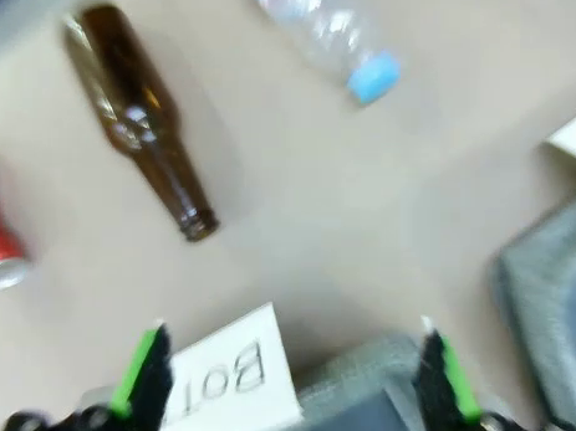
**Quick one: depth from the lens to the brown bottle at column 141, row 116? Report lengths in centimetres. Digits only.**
28.1

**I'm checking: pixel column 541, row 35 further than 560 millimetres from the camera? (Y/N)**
N

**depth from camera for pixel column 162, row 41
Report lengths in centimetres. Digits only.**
33.0

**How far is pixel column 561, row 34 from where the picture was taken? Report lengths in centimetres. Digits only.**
30.1

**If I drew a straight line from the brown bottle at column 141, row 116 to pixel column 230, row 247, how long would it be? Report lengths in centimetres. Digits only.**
11.0

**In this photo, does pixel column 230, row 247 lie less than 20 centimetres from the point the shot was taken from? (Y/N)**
N

